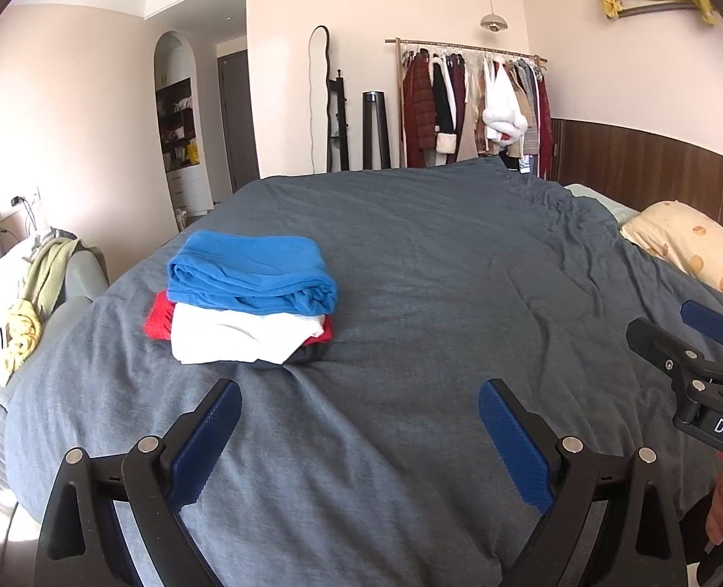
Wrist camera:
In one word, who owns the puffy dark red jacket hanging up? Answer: Unknown
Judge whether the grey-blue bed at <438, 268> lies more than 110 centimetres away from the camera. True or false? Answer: false
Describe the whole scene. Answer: A bedroom is seen from above a large bed with a dark grey-blue cover, with a stack of folded fabric on it and black gripper jaws with blue pads in the foreground. Clothes hang on a rack against the far wall, and pillows lie by a dark wooden headboard on the right. On the left, a chair is draped with cloth, and an arched opening shows shelves beyond.
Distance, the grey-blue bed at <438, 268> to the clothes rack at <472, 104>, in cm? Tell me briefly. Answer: Roughly 150.3 centimetres in a straight line.
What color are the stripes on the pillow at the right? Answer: It has orange spots, not stripes.
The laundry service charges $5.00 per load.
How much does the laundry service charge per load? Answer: $5.00 per load
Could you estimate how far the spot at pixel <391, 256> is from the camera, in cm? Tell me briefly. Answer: Somewhere near 69.3 centimetres.
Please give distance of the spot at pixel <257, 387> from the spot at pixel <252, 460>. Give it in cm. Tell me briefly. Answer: My estimate is 11.0 centimetres.
